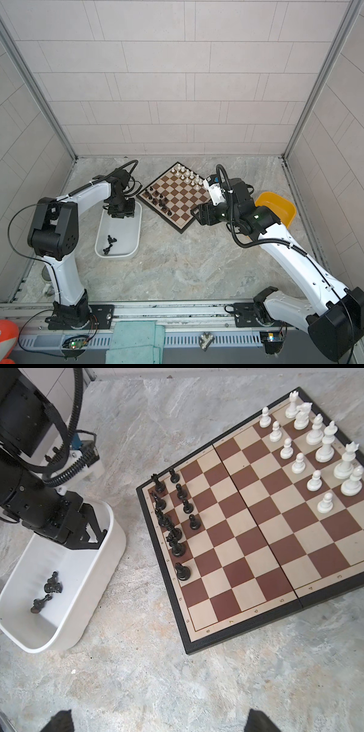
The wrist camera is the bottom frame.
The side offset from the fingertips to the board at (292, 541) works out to 17.2cm right.
